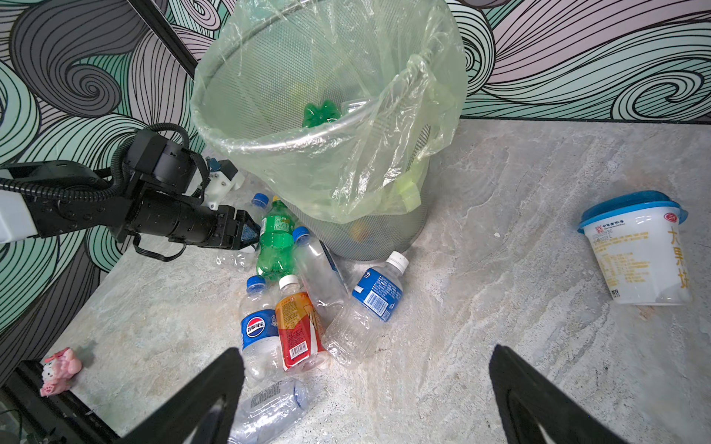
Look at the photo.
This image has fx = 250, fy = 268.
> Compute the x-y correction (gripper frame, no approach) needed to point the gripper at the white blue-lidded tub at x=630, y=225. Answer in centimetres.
Move the gripper 31.1 cm to the right and 5.0 cm down.
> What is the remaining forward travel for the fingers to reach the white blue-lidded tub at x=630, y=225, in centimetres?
Something like 19.1 cm.
